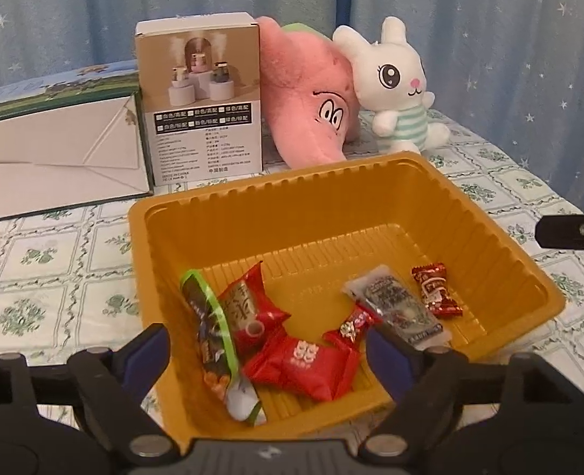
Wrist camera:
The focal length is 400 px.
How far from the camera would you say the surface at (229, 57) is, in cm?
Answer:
I'd estimate 39.9 centimeters.
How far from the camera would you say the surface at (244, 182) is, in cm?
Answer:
I'd estimate 32.6 centimeters.
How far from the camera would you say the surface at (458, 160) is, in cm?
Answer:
I'd estimate 53.4 centimeters.
